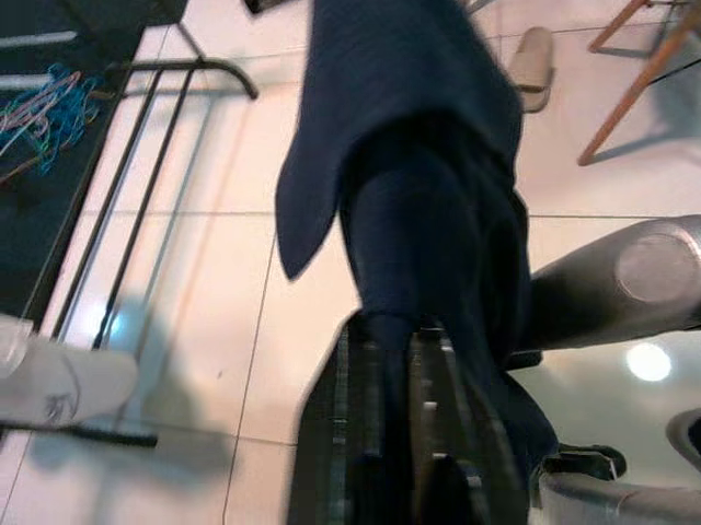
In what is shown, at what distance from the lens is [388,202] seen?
10.4 cm

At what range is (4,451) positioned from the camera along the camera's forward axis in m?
1.080

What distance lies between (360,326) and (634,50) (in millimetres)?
1386

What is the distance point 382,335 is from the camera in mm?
88

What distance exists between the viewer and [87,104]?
143.7 cm

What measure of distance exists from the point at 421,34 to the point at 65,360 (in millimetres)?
841

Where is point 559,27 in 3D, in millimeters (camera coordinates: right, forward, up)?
(575, 1201, 650)

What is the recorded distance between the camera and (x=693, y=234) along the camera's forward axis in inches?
12.19

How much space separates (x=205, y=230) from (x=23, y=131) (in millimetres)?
776

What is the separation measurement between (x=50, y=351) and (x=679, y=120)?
1.400 m

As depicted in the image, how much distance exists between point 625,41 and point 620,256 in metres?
1.114

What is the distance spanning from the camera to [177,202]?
126.4cm

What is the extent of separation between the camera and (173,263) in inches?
46.98

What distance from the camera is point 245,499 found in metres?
0.942

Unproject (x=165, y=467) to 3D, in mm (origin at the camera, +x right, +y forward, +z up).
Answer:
(-421, 993, -467)

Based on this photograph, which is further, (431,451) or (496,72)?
(496,72)

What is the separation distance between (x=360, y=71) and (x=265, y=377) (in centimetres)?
100.2

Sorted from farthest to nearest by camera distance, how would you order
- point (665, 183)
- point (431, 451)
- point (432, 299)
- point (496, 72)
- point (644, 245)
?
1. point (665, 183)
2. point (644, 245)
3. point (496, 72)
4. point (432, 299)
5. point (431, 451)

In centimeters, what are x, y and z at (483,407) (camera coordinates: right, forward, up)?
(2.2, 7.3, -2.4)

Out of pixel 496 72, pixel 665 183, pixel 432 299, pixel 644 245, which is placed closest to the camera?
pixel 432 299

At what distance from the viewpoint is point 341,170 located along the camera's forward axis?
109 millimetres

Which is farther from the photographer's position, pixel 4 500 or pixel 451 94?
pixel 4 500

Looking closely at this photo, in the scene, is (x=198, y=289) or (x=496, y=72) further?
(x=198, y=289)
